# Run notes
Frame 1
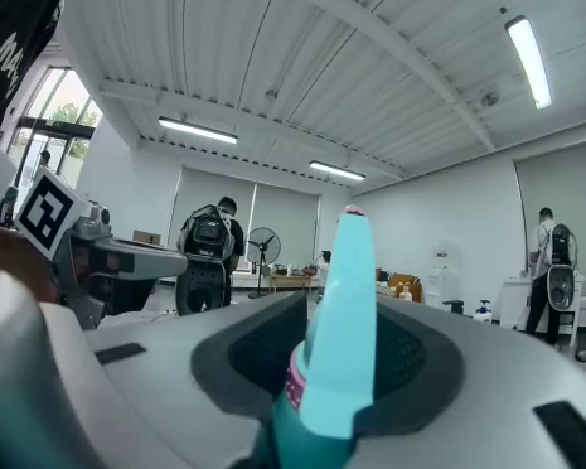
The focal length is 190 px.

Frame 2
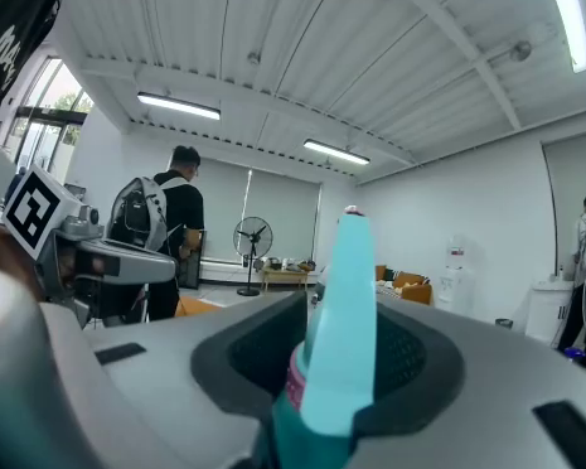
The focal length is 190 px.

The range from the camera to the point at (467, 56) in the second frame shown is 0.7 meters.
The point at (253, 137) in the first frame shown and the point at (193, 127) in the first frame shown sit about 1.1 meters from each other.
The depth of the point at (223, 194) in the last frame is 4.0 meters.
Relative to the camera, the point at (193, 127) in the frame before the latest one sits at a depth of 2.3 meters.
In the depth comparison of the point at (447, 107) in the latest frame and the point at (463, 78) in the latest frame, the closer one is the point at (463, 78) in the latest frame.
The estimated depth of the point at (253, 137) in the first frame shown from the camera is 3.1 meters.
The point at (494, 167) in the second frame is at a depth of 1.6 meters.
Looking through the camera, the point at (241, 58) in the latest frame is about 1.5 meters away.
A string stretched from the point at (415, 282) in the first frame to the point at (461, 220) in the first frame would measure 1.4 meters.
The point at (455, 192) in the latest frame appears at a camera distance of 2.2 meters.
